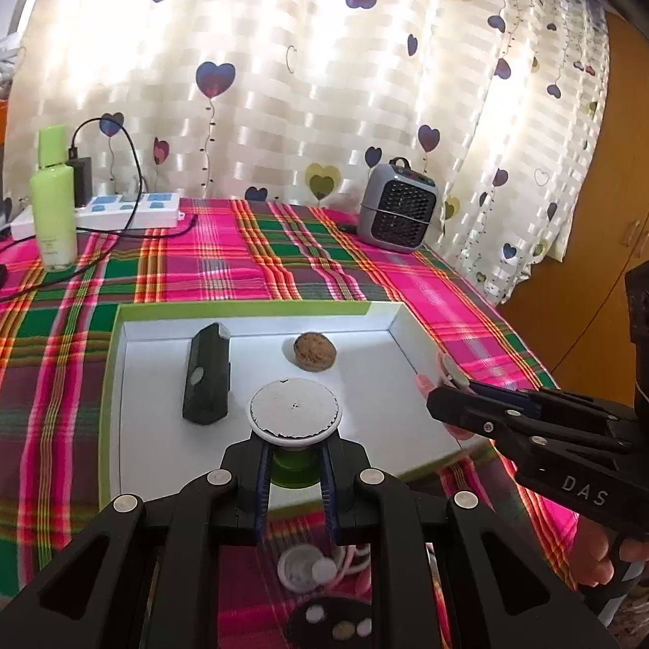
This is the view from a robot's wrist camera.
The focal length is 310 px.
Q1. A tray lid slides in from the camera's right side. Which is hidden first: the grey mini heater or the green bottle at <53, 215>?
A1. the grey mini heater

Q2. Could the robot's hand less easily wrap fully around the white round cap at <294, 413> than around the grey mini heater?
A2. no

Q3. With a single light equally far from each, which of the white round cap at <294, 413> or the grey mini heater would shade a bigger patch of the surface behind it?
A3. the grey mini heater

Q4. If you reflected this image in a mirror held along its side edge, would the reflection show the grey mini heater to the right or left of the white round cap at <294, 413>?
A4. left

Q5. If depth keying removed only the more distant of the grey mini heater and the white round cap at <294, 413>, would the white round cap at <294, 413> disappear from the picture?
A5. no

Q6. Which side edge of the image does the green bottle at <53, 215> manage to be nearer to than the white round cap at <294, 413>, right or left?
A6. left

